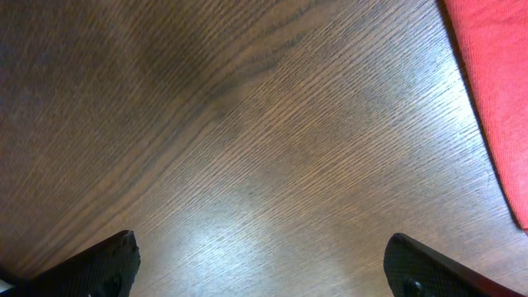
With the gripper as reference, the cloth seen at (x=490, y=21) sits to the right.
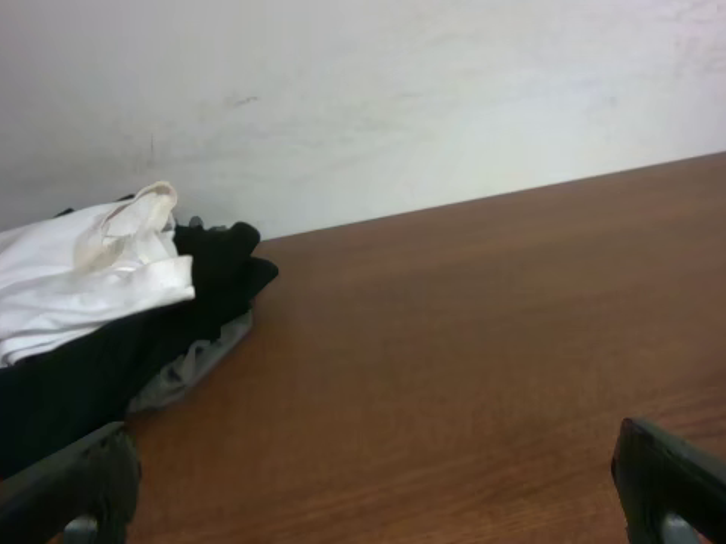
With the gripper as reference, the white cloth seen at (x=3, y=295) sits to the left.
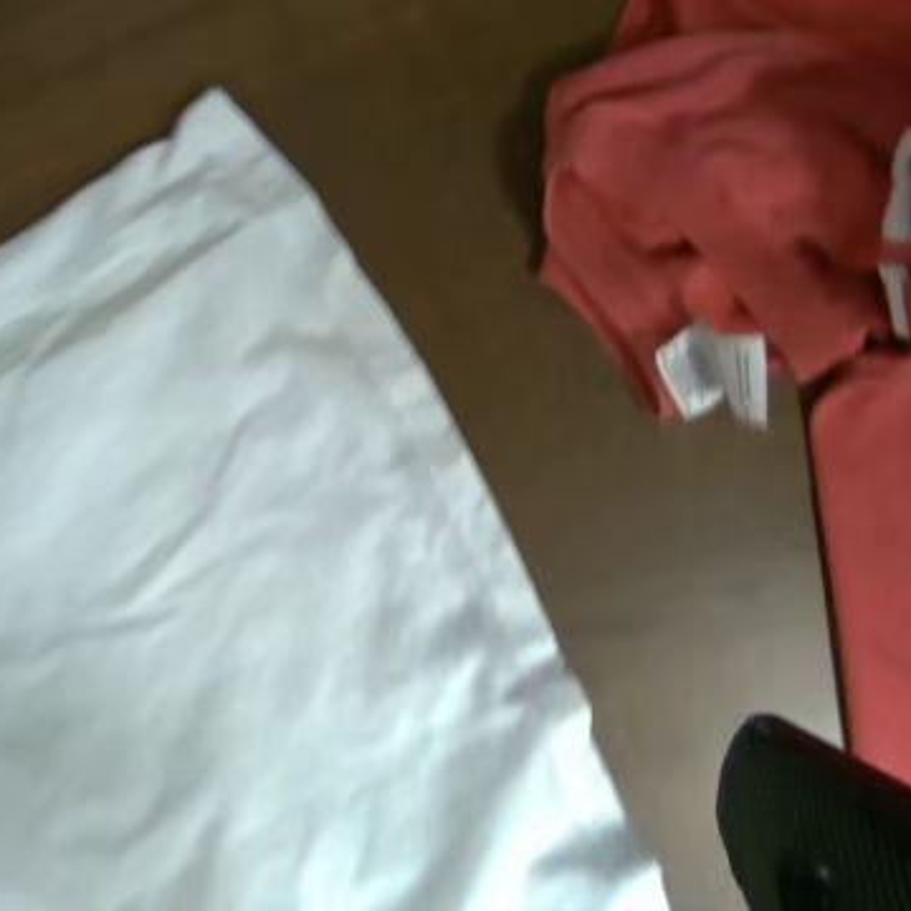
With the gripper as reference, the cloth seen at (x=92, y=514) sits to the left.
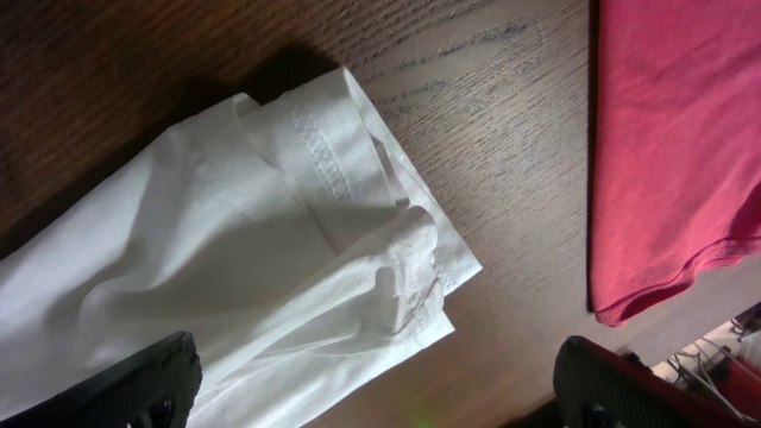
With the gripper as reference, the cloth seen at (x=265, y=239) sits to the left.
